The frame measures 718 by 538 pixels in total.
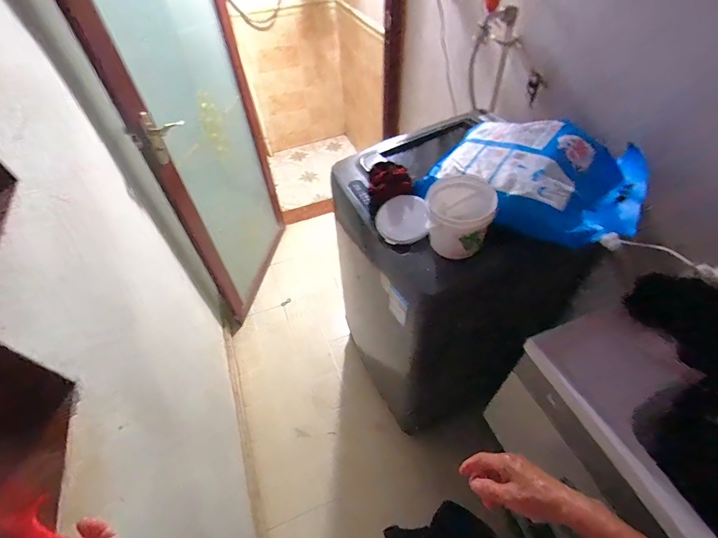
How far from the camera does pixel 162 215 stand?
45.98 inches

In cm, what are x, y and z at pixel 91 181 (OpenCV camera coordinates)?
(-57.6, -18.9, 75.2)

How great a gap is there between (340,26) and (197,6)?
1.06 meters

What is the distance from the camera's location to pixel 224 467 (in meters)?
1.05

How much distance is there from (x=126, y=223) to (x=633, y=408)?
123.5cm

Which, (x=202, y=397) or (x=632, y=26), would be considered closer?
(x=632, y=26)

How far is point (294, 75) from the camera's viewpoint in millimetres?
2278

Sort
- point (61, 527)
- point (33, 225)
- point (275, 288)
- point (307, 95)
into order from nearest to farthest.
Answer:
point (61, 527) < point (33, 225) < point (275, 288) < point (307, 95)

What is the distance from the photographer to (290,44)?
211.8 centimetres

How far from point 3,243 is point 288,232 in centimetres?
148.8

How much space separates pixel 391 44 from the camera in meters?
1.51

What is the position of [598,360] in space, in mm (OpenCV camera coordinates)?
(533, 204, 791)

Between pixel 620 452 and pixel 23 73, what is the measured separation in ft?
3.95

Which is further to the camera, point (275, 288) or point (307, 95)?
point (307, 95)

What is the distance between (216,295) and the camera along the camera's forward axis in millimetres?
1465

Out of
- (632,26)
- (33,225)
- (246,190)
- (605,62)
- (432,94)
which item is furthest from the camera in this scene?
(246,190)

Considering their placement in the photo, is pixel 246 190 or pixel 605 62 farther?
pixel 246 190

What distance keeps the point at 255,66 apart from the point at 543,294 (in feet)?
7.31

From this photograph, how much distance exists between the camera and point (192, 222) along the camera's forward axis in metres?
1.21

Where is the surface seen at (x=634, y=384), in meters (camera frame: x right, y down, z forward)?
(0.581, 0.243, 0.749)

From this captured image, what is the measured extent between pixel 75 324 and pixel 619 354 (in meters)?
1.04

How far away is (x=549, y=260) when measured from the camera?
762mm
